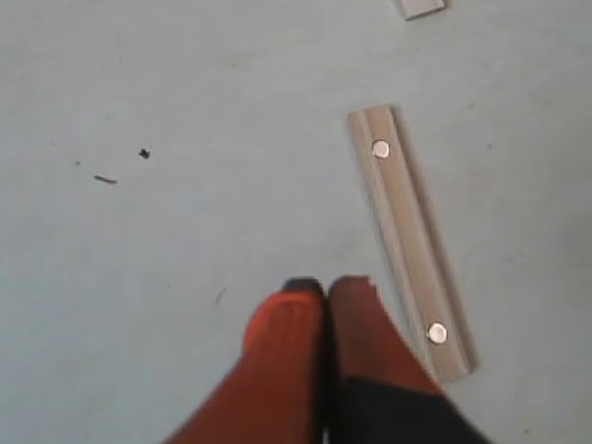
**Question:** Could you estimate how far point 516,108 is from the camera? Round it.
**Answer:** 32 centimeters

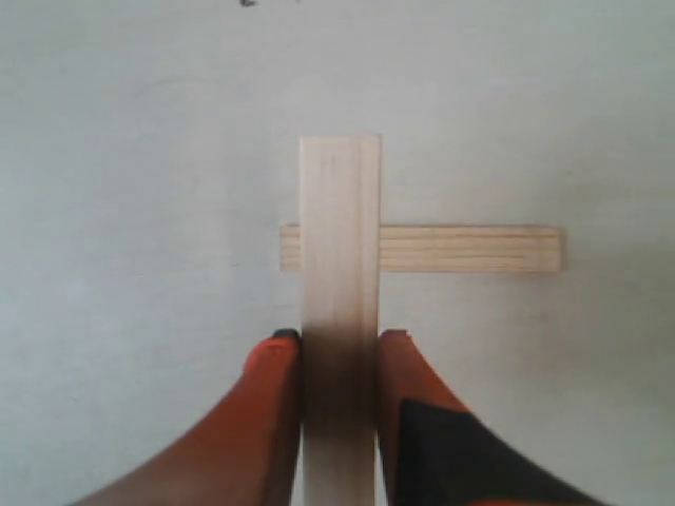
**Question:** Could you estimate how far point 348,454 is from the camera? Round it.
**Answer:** 10 centimeters

